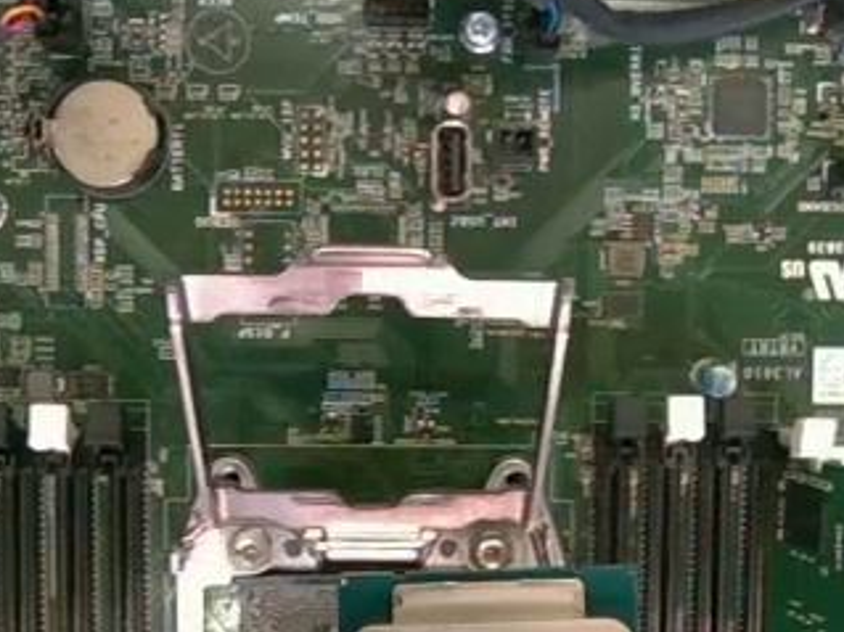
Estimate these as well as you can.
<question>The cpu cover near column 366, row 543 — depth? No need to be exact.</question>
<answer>20 cm.</answer>
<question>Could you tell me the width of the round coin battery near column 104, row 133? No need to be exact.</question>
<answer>2 cm.</answer>
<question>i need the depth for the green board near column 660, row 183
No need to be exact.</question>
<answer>21 cm.</answer>
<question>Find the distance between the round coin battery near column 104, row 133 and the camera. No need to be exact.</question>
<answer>20 cm.</answer>
